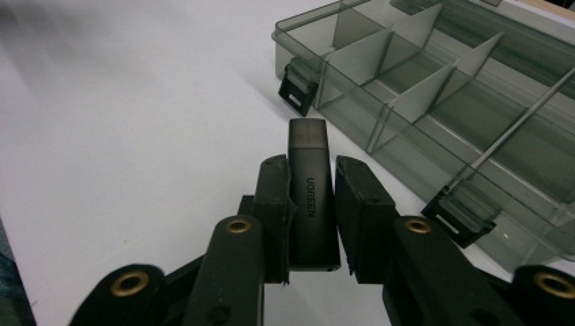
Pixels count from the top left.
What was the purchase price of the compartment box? This cannot be determined from the photo.
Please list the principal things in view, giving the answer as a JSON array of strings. ["black gripper", "dark grey UGREEN stick", "transparent compartment box with black latches"]
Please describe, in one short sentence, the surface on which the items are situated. The items are on a plain white surface.
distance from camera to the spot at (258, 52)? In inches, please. It's about 9.7 in away.
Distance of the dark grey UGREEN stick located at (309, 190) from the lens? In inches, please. I'd estimate 3.5 in.
